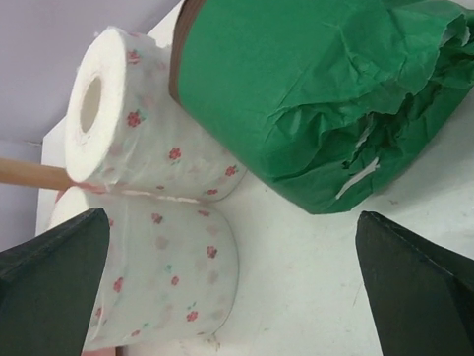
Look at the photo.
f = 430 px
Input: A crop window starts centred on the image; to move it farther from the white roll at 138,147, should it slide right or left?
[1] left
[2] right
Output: [2] right
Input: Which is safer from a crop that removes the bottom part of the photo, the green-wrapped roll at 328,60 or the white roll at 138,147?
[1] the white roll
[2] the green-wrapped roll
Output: [2] the green-wrapped roll
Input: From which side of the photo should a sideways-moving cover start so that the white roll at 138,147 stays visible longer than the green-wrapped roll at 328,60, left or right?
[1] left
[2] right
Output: [2] right
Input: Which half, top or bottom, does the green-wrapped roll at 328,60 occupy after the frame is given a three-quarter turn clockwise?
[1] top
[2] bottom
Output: [1] top
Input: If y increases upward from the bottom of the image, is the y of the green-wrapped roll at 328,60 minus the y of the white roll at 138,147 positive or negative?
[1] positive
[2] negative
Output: [1] positive
